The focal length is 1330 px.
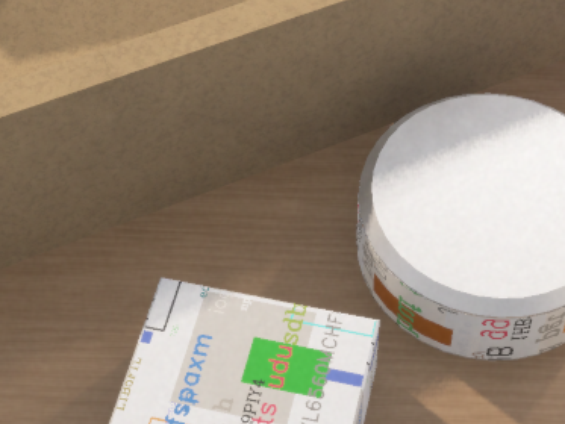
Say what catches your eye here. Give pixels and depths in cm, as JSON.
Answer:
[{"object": "can", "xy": [491, 226], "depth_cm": 40.3}]

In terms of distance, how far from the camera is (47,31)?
49.9cm

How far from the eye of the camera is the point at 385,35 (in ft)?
1.408

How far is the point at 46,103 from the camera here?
0.387 metres

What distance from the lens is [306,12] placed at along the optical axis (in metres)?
0.404

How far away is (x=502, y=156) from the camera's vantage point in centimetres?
41.8

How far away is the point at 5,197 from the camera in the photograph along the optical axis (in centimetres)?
41.3
